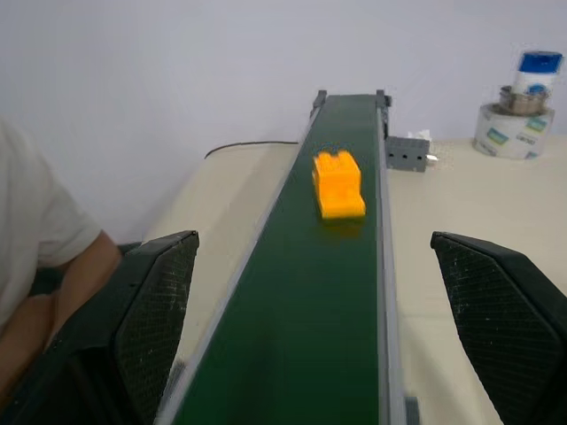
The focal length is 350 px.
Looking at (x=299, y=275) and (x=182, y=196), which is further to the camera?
(x=182, y=196)

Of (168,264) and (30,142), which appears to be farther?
(30,142)

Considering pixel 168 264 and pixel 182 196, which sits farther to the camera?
pixel 182 196

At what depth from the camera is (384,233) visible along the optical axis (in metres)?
0.223

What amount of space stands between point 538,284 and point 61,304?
591mm

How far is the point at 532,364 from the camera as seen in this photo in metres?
0.063

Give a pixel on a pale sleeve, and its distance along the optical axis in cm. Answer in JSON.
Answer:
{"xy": [40, 240], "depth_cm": 54.8}

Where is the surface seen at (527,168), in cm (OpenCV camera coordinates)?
(32.6, -6.1, 46.1)

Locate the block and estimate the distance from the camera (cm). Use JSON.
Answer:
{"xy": [337, 183], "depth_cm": 24.6}

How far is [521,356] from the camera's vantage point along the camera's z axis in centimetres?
6.6

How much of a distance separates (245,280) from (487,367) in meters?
0.133

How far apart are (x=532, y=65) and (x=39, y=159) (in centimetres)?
71.6

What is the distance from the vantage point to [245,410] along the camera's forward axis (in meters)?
0.129

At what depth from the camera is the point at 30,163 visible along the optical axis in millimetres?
516

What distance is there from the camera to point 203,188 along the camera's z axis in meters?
0.493

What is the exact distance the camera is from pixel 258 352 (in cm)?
15.1

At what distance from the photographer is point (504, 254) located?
0.076 m

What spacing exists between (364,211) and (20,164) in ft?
1.669

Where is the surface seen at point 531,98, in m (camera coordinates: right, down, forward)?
(0.331, -0.155, 0.461)
